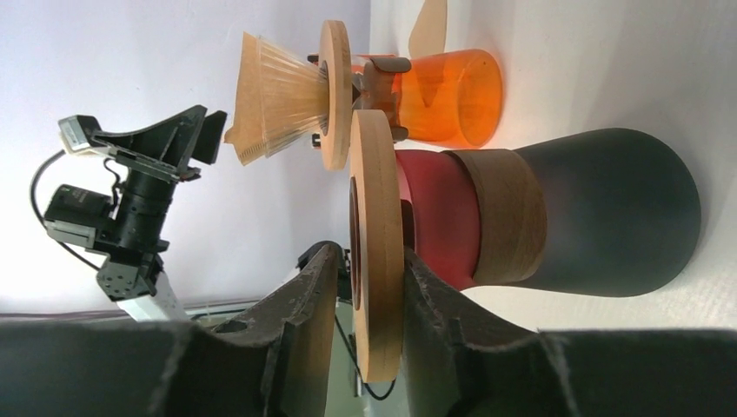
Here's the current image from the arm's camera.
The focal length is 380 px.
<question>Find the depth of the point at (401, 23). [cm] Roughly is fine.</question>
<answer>55cm</answer>
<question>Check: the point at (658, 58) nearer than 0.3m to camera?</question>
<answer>yes</answer>
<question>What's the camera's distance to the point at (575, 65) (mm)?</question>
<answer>230mm</answer>
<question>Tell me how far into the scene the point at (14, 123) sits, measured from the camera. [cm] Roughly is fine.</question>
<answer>71cm</answer>
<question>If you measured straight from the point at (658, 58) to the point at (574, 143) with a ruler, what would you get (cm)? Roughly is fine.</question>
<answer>6cm</answer>
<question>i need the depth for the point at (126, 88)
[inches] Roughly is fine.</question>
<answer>29in</answer>
